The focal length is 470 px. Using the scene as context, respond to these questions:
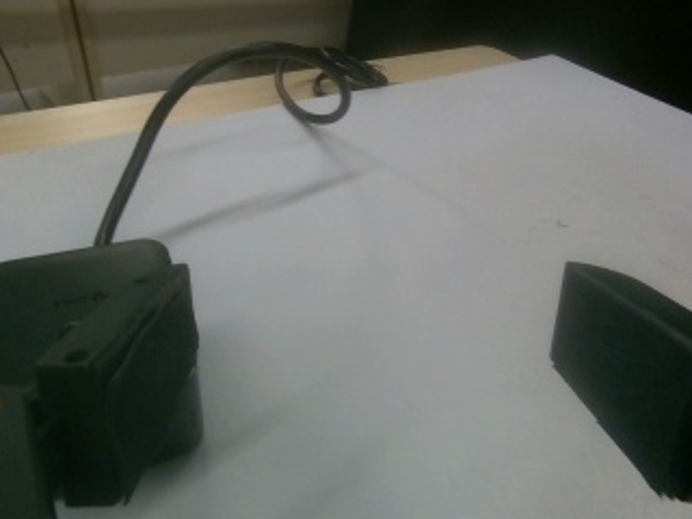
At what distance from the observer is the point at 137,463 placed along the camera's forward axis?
0.230ft

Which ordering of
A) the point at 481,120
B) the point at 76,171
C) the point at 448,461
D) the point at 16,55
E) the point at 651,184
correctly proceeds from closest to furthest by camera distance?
the point at 448,461
the point at 76,171
the point at 651,184
the point at 481,120
the point at 16,55

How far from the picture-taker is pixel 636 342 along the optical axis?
7.6cm

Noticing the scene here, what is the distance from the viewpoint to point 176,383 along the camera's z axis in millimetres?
85

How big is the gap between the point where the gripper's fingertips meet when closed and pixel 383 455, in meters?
0.100

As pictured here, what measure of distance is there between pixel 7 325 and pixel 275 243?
5.85 inches

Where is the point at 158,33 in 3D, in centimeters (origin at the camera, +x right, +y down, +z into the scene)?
(-53.9, -65.1, 132.6)

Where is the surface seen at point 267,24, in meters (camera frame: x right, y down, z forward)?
(-0.260, -0.769, 1.525)

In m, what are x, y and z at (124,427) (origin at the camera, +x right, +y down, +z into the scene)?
(-0.032, 0.024, 0.067)

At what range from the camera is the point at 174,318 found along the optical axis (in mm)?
85

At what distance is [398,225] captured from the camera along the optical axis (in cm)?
29.5

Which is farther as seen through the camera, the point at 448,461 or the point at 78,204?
the point at 78,204

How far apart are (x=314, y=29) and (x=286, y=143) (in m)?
1.492

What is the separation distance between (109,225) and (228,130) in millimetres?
158

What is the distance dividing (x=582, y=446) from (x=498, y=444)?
0.038m

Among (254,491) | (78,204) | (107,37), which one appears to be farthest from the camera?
(107,37)

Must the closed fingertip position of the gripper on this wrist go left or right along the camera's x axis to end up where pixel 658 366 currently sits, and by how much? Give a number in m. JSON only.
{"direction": "right", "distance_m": 0.042}

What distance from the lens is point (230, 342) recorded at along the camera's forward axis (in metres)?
0.212

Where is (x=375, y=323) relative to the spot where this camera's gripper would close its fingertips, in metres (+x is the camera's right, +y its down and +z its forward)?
(0.009, 0.024, 0.120)

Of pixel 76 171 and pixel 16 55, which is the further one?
pixel 16 55

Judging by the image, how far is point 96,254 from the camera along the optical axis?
16.1cm

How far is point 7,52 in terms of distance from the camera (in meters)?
1.107

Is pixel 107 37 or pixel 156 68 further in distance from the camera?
pixel 156 68

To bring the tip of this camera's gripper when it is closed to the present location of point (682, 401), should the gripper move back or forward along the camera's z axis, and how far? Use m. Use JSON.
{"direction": "back", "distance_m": 0.045}

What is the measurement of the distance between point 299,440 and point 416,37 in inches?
58.74

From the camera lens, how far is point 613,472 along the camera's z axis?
19.5 cm

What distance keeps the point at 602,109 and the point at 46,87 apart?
1.312m
